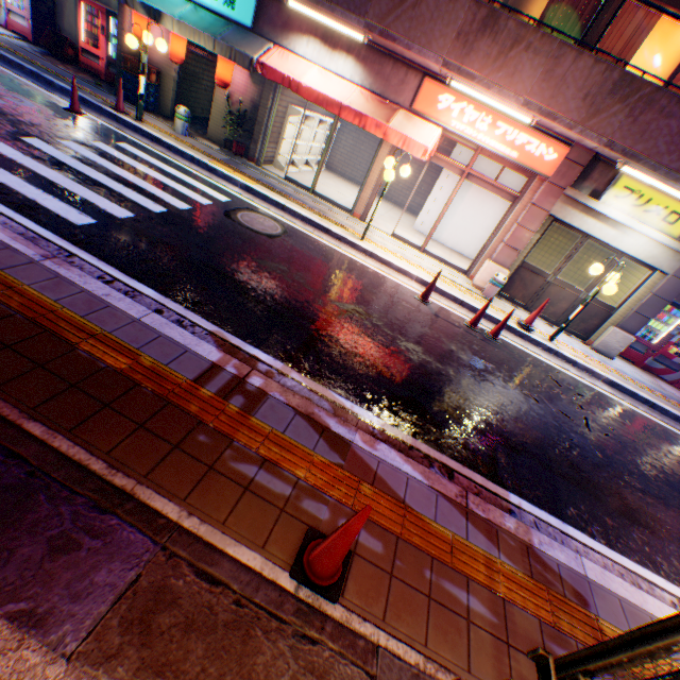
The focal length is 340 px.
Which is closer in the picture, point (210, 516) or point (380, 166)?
point (210, 516)

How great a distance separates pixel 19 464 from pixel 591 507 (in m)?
6.35

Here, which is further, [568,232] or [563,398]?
[568,232]

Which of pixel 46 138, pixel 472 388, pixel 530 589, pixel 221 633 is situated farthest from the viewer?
pixel 46 138

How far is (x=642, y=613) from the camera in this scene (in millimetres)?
3422

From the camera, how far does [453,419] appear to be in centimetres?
508

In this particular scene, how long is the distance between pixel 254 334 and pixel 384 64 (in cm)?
851

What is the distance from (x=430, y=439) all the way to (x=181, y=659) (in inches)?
135

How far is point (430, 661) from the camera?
2.38m

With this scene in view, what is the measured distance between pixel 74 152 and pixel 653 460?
13272mm

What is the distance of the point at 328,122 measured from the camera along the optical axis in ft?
45.0

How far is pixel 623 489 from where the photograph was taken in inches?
214

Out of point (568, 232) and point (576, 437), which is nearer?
point (576, 437)

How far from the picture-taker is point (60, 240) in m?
4.70

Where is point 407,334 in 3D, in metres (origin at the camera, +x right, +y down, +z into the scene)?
(1.32, -0.11, 6.67)

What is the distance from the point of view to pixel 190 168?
927 centimetres

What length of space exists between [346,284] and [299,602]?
19.3 feet

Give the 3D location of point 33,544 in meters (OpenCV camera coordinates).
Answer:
(-1.74, 1.16, 1.93)

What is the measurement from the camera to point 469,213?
41.6 ft

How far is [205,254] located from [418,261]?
20.9 ft

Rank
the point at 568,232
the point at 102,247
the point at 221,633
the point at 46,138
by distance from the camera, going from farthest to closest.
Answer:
the point at 568,232
the point at 46,138
the point at 102,247
the point at 221,633

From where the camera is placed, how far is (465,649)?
253cm

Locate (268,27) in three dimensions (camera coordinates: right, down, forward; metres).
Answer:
(-1.95, -8.51, 9.25)
